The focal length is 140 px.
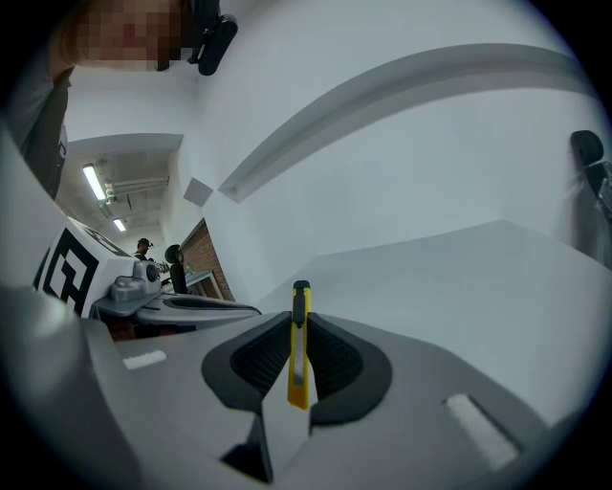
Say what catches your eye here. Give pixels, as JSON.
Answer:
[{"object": "knife", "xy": [300, 357]}, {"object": "white table", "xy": [460, 277]}]

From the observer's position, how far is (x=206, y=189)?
3.216ft

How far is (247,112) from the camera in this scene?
0.65 m

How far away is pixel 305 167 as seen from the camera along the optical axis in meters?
0.73

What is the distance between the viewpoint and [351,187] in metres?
0.64

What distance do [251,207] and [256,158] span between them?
373mm

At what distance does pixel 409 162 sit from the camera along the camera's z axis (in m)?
0.47

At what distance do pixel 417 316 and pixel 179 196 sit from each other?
2.83 meters

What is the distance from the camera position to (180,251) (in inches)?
44.04

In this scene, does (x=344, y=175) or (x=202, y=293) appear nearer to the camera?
(x=344, y=175)

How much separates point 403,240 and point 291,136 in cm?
77.6

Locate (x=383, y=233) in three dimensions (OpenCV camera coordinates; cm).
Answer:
(36.2, -4.5, 61.5)

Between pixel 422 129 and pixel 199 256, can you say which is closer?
pixel 422 129

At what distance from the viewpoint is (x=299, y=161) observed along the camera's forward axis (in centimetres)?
73.5

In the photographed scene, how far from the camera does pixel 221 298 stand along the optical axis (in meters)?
2.09

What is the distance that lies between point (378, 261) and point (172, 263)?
1528mm

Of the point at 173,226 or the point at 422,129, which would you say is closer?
the point at 422,129

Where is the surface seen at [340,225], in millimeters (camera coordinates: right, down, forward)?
(182, -89, 721)
